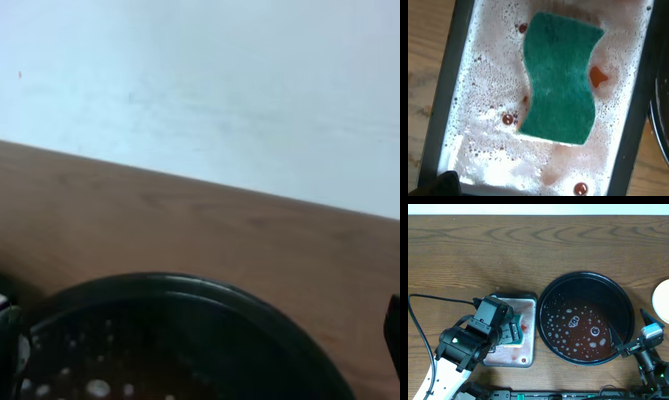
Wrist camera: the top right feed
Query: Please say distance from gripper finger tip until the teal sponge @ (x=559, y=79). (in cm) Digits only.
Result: 15.0
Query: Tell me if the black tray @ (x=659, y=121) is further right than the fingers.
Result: Yes
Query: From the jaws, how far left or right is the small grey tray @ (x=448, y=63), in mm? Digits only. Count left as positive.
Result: 111
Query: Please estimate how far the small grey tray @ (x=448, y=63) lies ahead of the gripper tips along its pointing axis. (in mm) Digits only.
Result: 158
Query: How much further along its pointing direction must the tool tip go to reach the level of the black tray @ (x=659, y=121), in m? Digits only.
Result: 0.168
